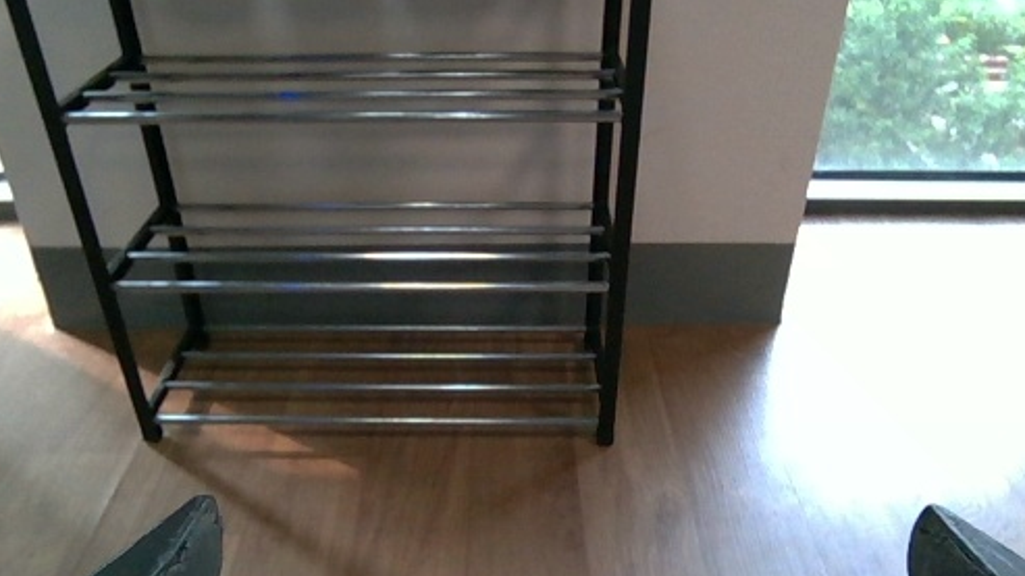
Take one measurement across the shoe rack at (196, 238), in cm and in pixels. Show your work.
Actual size ~ 52.4 cm
Edges: (48, 138), (639, 138)
Size in the image = 639 - 48 = 591 px
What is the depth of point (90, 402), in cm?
94.7
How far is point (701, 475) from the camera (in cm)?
83.6
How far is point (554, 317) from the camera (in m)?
1.121
